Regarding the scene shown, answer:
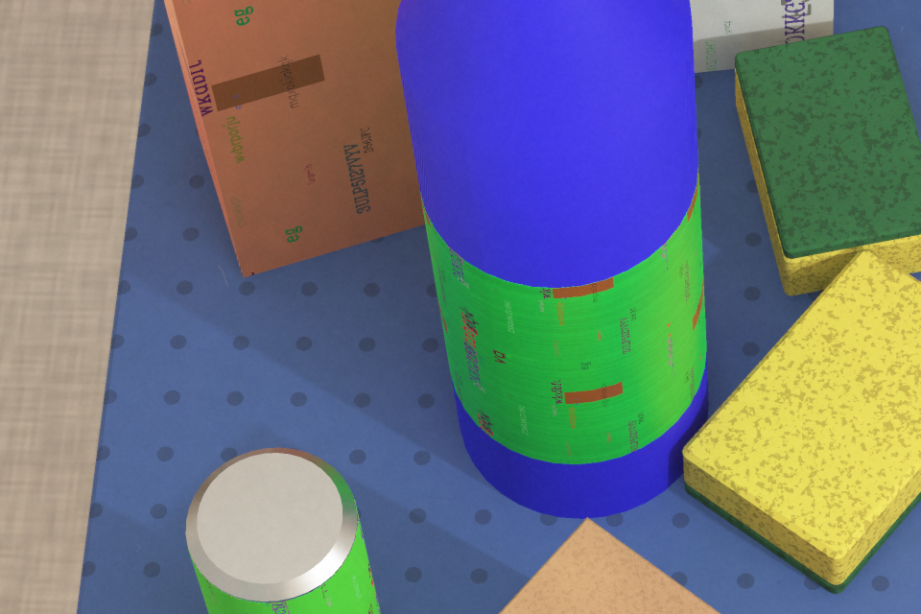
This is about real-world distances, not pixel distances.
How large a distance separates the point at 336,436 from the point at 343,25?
0.158 m

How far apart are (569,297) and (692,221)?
0.048m

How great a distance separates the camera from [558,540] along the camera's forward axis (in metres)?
1.232

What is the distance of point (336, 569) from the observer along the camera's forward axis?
1087 millimetres

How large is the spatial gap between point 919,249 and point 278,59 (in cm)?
24.1

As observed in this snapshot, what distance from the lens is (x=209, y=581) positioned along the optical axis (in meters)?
1.089

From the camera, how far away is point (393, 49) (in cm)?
120.5

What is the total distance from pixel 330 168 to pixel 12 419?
1.037 metres

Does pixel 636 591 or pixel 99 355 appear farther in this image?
pixel 99 355

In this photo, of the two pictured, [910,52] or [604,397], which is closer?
[604,397]

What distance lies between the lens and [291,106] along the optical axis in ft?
3.989

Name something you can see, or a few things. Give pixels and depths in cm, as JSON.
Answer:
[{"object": "sponge", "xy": [824, 429], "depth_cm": 121.3}]

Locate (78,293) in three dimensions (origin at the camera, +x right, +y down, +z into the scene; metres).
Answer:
(-0.246, -0.009, 2.300)

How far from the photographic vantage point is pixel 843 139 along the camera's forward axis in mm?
1268

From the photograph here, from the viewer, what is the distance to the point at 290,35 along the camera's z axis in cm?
118.2

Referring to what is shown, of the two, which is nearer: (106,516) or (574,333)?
(574,333)

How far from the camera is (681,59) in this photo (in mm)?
1047

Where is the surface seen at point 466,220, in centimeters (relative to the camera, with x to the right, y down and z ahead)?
(0.2, -2.6, 108.6)
